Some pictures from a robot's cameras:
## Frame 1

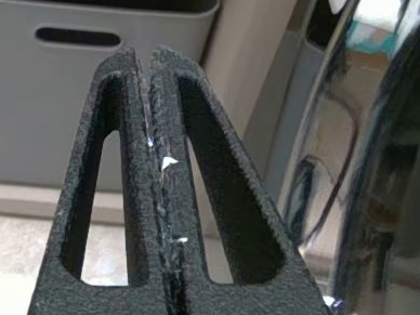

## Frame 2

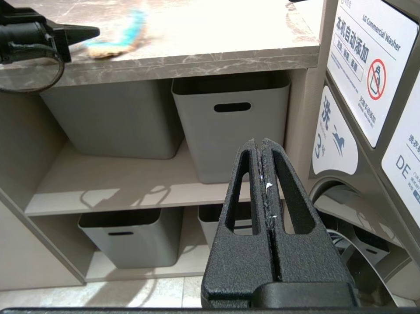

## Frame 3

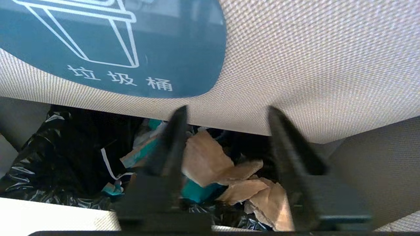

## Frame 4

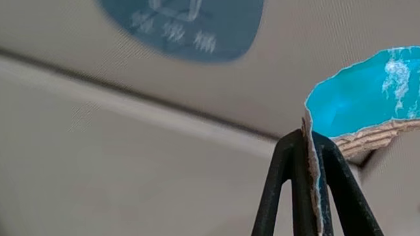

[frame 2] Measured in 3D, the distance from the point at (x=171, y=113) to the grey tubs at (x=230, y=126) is 23 centimeters.
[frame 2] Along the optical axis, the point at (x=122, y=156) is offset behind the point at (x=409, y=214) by 71 centimeters.
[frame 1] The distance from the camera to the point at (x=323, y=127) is 34 centimeters.
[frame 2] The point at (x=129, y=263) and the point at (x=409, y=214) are 101 centimeters apart.
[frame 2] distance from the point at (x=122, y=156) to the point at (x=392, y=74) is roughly 82 centimeters
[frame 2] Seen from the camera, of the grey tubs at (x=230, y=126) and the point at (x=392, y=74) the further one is the grey tubs at (x=230, y=126).
